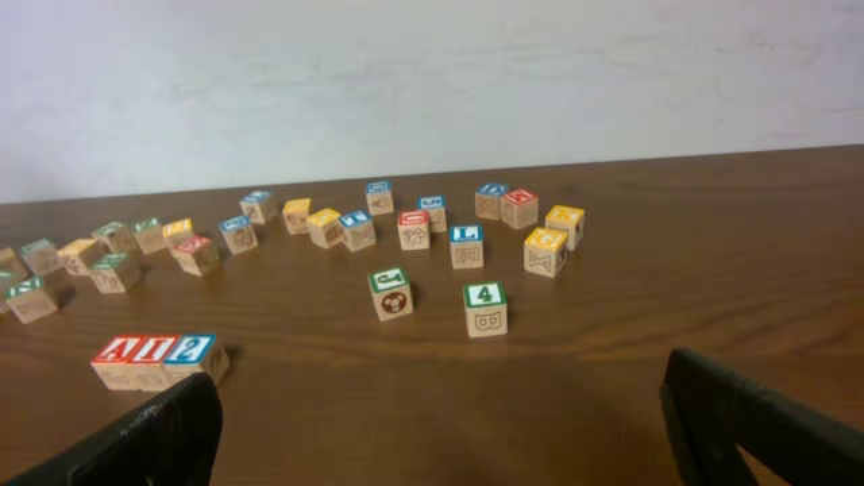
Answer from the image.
[request] How far forward along the gripper's axis does the block near (388,282) sit relative to the gripper's fingertips? A rough figure will do.
[reply] 24 centimeters
[request] Left or right of the gripper: the cube near (547,240)?
[reply] right
[request] How far in front of the tool tip does the cube near (547,240) sit along the gripper's axis, ignoring sideways offset? A rough figure will do.
[reply] 28 centimeters
[request] Operator question: is the block near (388,282) on the right of the gripper? Write 1 for yes and 0 for no.
[reply] 0
